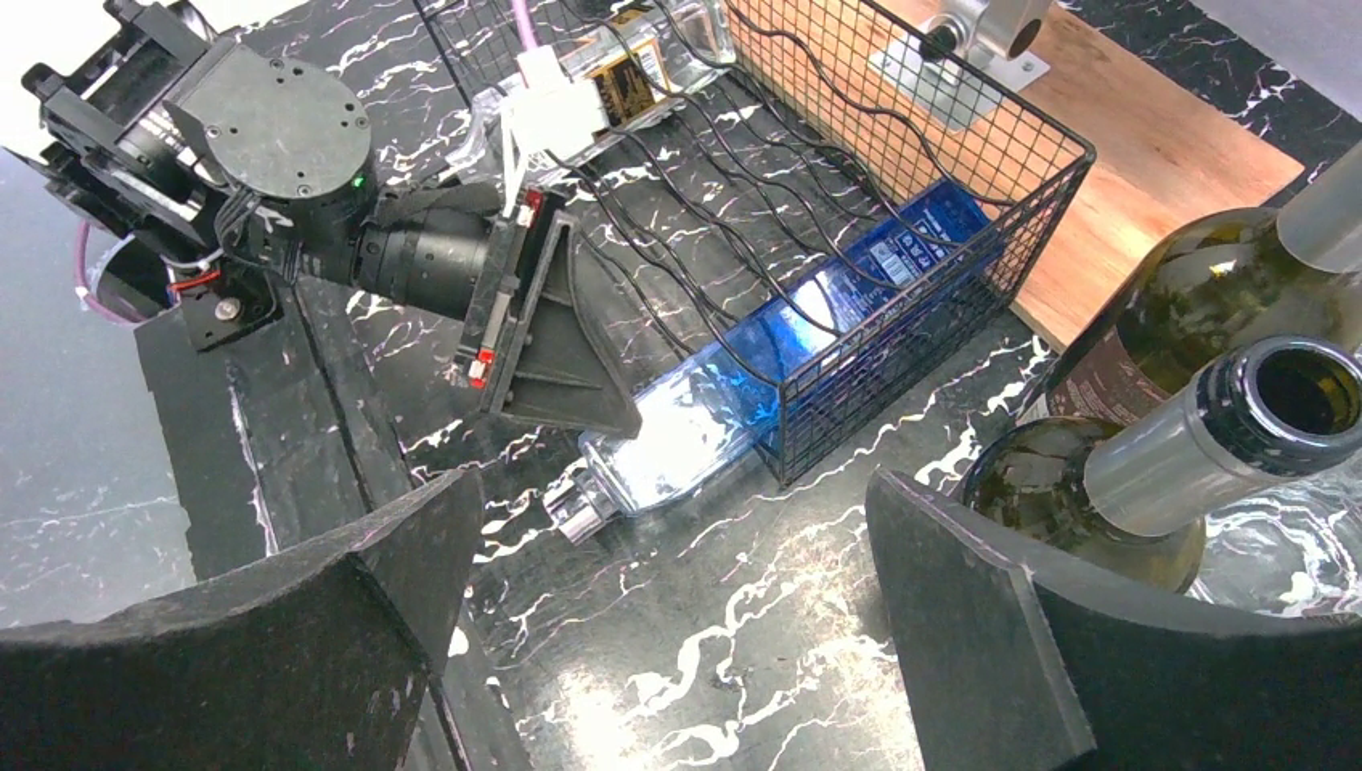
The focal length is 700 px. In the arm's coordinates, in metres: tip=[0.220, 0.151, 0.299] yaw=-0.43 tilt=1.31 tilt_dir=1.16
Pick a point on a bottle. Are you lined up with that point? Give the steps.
Bottle: pixel (1104, 489)
Spot straight below the gripper: (726, 631)
Error right in the picture ~ 0.113 m
Error up in the picture ~ 0.008 m
Picture right, in the arm's axes = (cos(yaw), sin(yaw)) = (cos(-0.43), sin(-0.43)) = (0.909, -0.417)
Picture up, in the arm's axes = (-sin(yaw), cos(yaw)) = (0.417, 0.909)
Move = error right * picture right + error up * picture up = 0.113 * (0.909, -0.417) + 0.008 * (0.417, 0.909) = (0.106, -0.040) m
Target = tip + move = (0.220, 0.151) + (0.106, -0.040) = (0.326, 0.111) m
Distance to move = sqrt(0.106**2 + (-0.040)**2) = 0.113 m
Lined up (within 0.02 m)? 0.113 >= 0.02, so no
